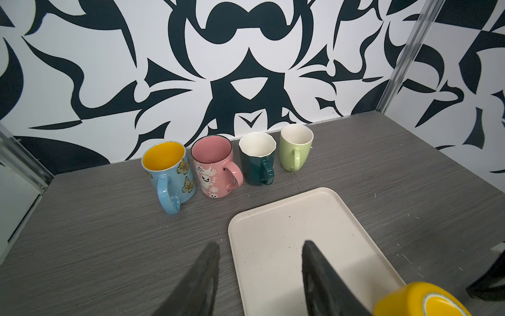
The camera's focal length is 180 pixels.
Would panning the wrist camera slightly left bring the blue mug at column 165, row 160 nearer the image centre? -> yes
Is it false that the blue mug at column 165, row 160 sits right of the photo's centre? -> yes
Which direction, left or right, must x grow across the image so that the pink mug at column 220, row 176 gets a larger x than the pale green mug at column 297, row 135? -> left
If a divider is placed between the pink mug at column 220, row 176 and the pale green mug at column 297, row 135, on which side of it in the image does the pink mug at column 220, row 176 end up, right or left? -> left
